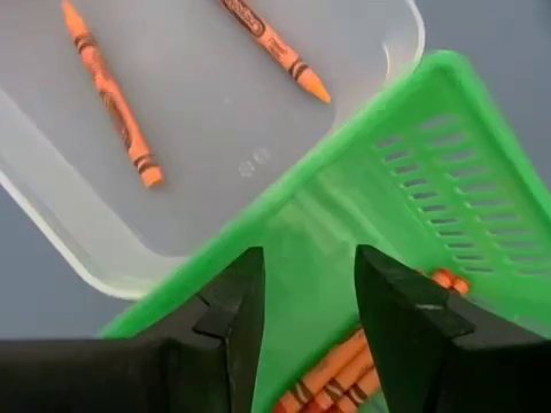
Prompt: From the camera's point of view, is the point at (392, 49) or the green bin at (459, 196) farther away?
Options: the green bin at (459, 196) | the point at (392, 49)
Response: the point at (392, 49)

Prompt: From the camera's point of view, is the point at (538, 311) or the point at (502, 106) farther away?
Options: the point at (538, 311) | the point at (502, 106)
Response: the point at (502, 106)

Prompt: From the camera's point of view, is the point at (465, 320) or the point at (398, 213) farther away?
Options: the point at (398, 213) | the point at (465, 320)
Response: the point at (398, 213)

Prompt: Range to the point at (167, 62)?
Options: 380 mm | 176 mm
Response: 176 mm

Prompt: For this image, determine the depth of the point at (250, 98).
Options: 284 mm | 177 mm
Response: 177 mm

